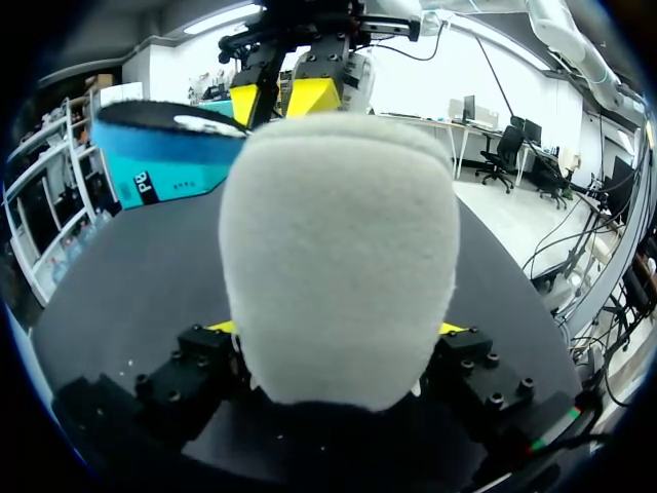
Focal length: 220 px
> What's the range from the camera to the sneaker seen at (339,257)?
4cm
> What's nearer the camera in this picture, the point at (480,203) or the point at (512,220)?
the point at (512,220)
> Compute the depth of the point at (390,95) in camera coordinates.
241cm
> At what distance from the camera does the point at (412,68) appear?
215cm
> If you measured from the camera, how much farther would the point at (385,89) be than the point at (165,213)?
209cm
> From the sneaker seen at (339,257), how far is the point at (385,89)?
320cm
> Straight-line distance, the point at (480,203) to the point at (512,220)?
41cm
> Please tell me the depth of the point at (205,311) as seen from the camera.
14cm
